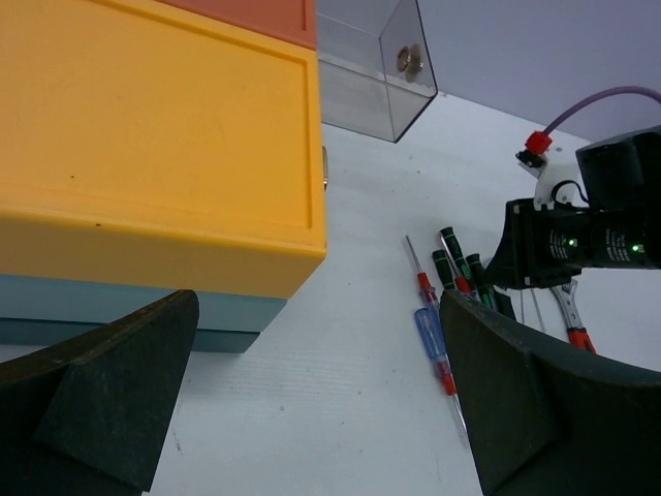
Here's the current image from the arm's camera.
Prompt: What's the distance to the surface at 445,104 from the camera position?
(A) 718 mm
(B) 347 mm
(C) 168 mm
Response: A

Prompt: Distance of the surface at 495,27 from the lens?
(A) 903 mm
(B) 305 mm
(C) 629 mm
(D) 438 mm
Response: C

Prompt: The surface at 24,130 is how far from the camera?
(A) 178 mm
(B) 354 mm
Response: A

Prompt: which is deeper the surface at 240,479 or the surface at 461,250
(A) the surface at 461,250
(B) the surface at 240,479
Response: A

